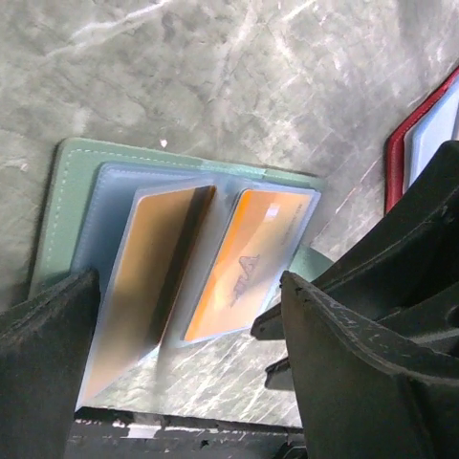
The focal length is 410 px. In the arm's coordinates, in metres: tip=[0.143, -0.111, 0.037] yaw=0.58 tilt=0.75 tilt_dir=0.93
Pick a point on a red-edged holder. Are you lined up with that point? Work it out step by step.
Red-edged holder: pixel (399, 153)
Spot straight below the gripper: (142, 241)
Offset right in the picture ~ 0.197 m
Offset up in the picture ~ -0.020 m, after correcting for the viewing angle (in raw pixels, the point is above the landing spot)
Picture right, in the arm's axes = (cos(yaw), sin(yaw)) = (cos(0.58), sin(0.58)) = (0.836, 0.548)
Picture up, in the arm's axes = (-sin(yaw), cos(yaw)) = (-0.548, 0.836)
Move = offset right * picture right + offset up * picture up = 0.197 * (0.836, 0.548) + (-0.020) * (-0.548, 0.836) = (0.176, 0.091) m
Target = tip + move = (0.143, -0.111) + (0.176, 0.091) = (0.319, -0.020) m
Distance to move = sqrt(0.176**2 + 0.091**2) = 0.198 m
Lined up (within 0.02 m)? 0.198 >= 0.02, so no
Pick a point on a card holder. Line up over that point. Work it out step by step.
Card holder: pixel (59, 210)
Spot straight below the gripper: (142, 241)
Offset right in the picture ~ -0.028 m
Offset up in the picture ~ 0.026 m
Picture right, in the arm's axes = (cos(yaw), sin(yaw)) = (cos(0.58), sin(0.58)) = (0.836, 0.548)
Picture up, in the arm's axes = (-sin(yaw), cos(yaw)) = (-0.548, 0.836)
Move = offset right * picture right + offset up * picture up = -0.028 * (0.836, 0.548) + 0.026 * (-0.548, 0.836) = (-0.038, 0.006) m
Target = tip + move = (0.143, -0.111) + (-0.038, 0.006) = (0.105, -0.105) m
Distance to move = sqrt((-0.038)**2 + 0.006**2) = 0.038 m
Lined up before the move (within 0.02 m)? 0.038 >= 0.02, so no
